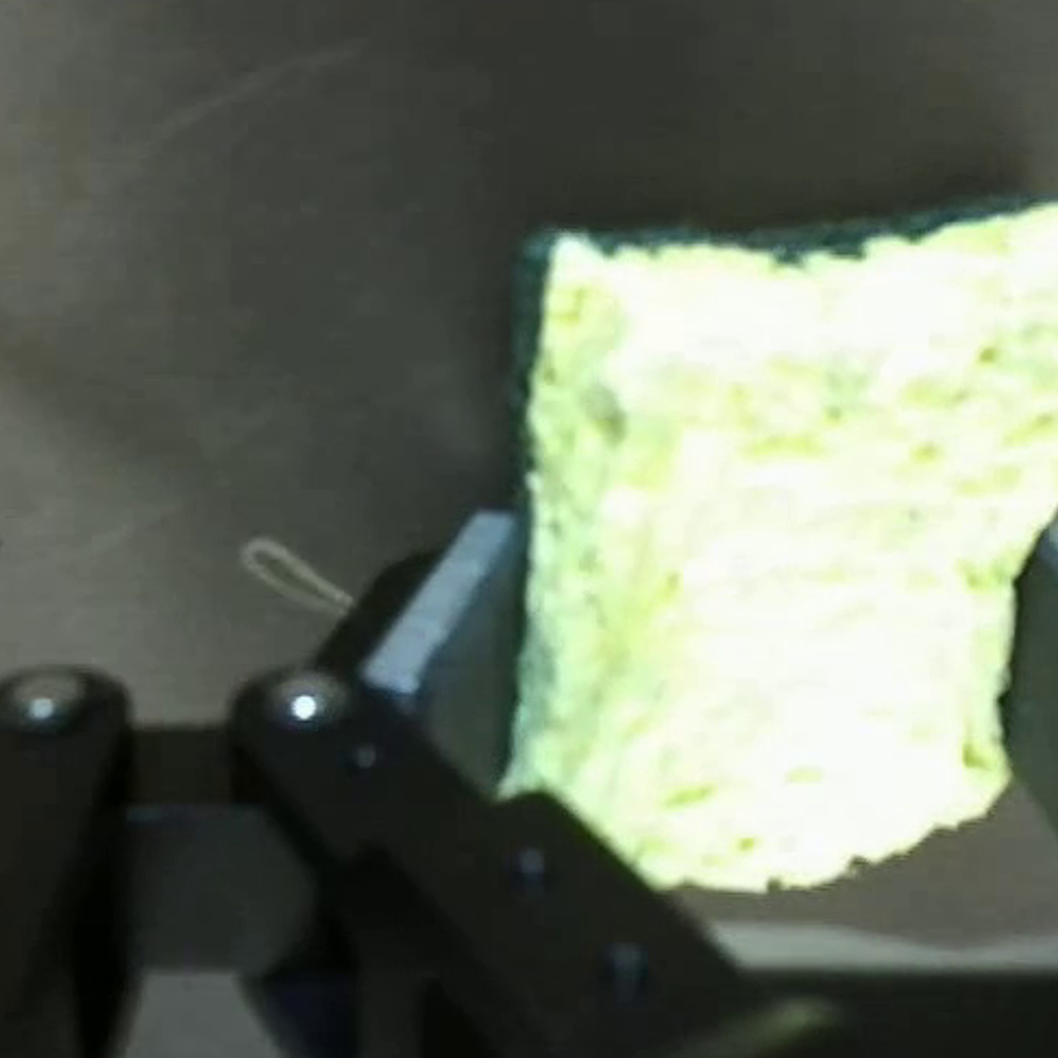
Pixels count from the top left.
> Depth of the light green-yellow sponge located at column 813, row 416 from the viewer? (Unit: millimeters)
136 mm.
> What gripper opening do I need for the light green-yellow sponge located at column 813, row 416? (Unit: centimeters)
4.7 cm.
